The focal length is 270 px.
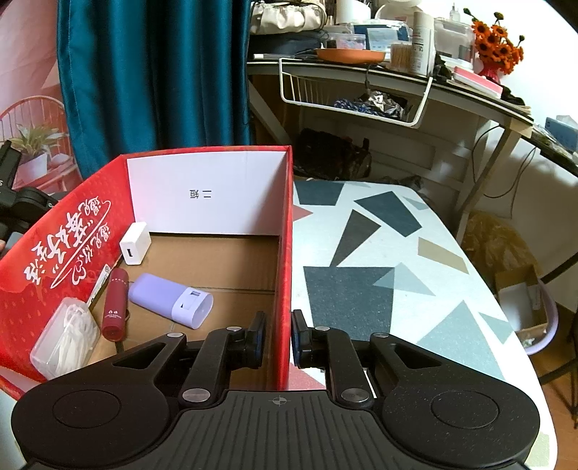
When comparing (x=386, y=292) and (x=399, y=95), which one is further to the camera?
(x=399, y=95)

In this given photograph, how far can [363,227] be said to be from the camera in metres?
0.401

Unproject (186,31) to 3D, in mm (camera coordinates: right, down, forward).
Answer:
(-184, -436, 374)

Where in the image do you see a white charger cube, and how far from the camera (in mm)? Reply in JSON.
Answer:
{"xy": [134, 243], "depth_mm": 294}

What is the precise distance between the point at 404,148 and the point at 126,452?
1.158m

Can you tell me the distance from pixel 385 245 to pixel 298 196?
18.2cm

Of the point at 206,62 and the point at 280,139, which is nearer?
the point at 206,62

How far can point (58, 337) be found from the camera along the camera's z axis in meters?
0.160

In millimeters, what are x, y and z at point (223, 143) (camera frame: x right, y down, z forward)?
(-142, -273, 626)

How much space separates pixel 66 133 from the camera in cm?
74.1

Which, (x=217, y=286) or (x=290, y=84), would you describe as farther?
(x=290, y=84)

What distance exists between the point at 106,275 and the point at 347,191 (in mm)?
428

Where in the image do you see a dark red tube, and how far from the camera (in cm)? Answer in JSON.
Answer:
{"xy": [115, 304], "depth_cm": 23.1}

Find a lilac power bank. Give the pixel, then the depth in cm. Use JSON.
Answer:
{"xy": [170, 301], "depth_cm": 24.4}

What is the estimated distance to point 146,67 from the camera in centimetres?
39.7

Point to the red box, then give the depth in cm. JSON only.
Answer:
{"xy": [202, 224], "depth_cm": 34.3}

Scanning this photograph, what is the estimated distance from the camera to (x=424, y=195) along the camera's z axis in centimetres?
100.7

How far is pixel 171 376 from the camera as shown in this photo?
0.069 meters

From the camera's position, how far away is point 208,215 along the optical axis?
0.337 metres

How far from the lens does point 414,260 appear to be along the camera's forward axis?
1.114ft

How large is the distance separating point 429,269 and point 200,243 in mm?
309

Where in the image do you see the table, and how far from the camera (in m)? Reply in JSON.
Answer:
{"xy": [397, 253], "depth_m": 0.351}
